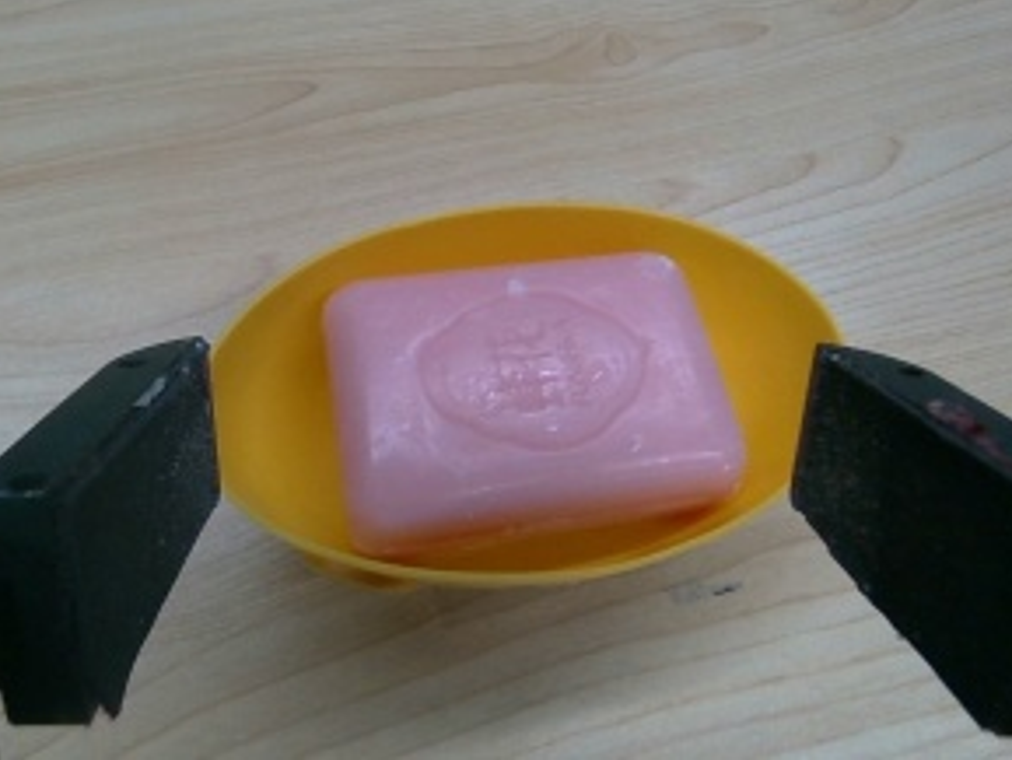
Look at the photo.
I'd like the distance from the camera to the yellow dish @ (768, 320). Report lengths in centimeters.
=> 16.2
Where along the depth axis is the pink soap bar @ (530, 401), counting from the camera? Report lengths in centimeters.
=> 14.2
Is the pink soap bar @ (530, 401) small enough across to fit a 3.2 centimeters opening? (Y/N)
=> N.
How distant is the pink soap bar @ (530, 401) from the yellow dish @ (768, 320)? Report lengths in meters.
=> 0.059
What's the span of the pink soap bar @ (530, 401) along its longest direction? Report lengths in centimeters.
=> 7.3
